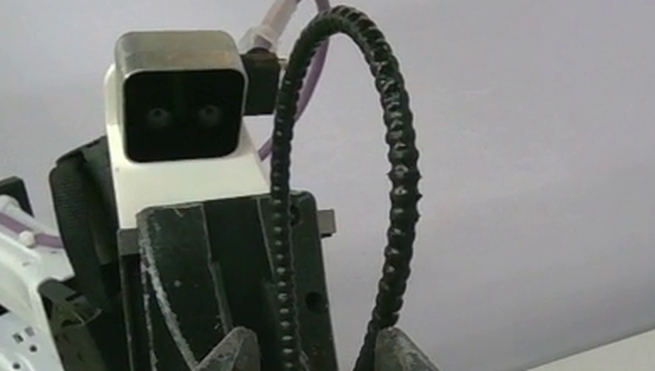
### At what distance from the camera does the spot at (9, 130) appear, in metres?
0.726 metres

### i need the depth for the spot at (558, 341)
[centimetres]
96.7 centimetres

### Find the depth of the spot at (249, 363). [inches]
5.0 inches

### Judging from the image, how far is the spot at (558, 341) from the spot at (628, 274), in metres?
0.130 metres

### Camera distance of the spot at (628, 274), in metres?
0.968 metres

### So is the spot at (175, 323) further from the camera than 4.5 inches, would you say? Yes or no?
yes

